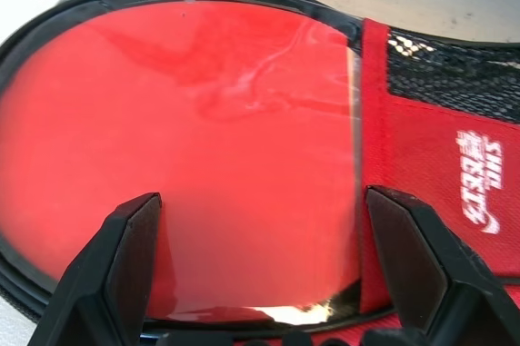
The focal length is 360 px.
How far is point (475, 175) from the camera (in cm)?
12.9
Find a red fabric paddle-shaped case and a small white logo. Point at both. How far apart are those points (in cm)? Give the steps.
Red fabric paddle-shaped case: pixel (457, 107), depth ~ 14.3 cm
Small white logo: pixel (479, 179), depth ~ 12.8 cm
Offset in the image plane ~ 2.9 cm
Depth offset = 14.3 - 12.8 = 1.5 cm
Total distance = sqrt(offset in the image plane**2 + depth offset**2) = sqrt(2.9**2 + 1.5**2) = 3.3 cm
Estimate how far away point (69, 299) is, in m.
0.073
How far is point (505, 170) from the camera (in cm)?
12.9
